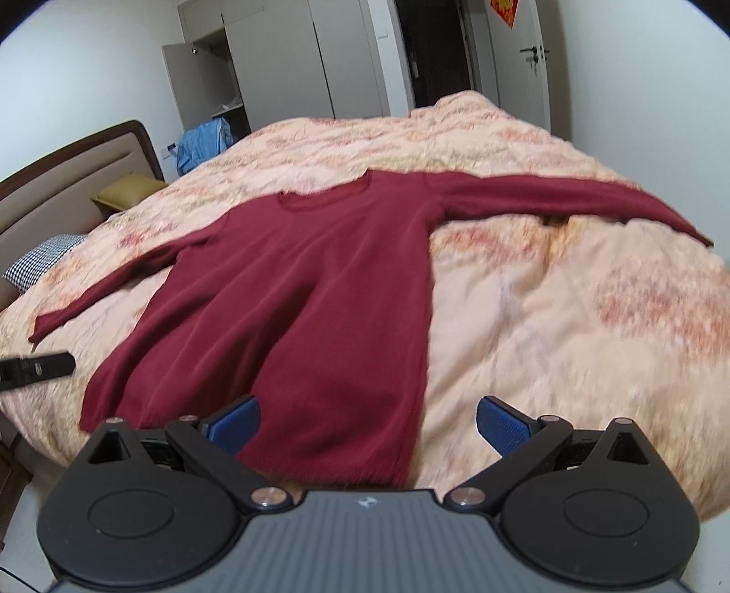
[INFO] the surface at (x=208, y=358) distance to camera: 24 centimetres.
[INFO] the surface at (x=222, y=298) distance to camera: 33 centimetres.
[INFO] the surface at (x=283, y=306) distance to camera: 30 centimetres.
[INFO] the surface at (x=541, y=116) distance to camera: 179 centimetres.
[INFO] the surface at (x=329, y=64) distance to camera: 230 centimetres.
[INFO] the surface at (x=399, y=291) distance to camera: 29 centimetres.
